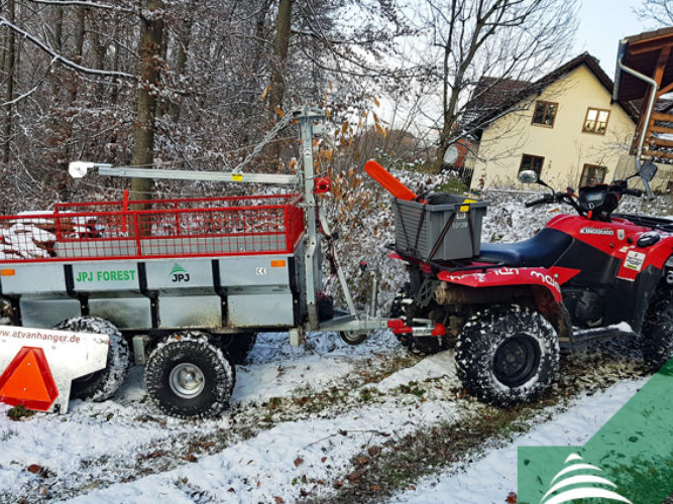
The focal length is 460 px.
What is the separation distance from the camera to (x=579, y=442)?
3.38m

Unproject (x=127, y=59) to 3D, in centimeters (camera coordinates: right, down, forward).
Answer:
(-505, -464, 1099)

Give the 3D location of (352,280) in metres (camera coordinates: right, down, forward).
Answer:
(0.24, 0.44, 6.95)

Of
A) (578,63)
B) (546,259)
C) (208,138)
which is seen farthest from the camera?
(578,63)

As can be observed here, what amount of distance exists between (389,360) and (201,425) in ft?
6.92

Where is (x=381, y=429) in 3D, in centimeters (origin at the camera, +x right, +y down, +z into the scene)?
(35, 140, 359)

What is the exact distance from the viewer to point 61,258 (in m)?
3.60

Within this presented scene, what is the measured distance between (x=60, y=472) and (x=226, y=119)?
781 centimetres

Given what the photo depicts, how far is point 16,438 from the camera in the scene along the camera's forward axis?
130 inches

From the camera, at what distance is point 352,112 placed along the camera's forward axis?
749cm

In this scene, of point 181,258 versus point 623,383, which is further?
point 623,383

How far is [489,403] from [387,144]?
4.92 m

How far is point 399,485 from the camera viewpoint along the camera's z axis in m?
2.96

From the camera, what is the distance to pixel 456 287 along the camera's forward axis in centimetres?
391

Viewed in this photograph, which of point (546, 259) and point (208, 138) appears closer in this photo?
point (546, 259)

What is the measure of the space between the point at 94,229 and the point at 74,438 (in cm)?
197

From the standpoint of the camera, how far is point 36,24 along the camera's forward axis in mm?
11121

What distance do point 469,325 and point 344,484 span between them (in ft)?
5.39

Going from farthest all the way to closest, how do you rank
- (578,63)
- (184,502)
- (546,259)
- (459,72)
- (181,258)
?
(578,63) > (459,72) > (546,259) > (181,258) > (184,502)

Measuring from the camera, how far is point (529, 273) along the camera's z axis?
3.80 meters

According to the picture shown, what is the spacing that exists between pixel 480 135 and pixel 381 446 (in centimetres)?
1873

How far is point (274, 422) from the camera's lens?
3.72 metres

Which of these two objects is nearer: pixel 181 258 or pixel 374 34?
pixel 181 258
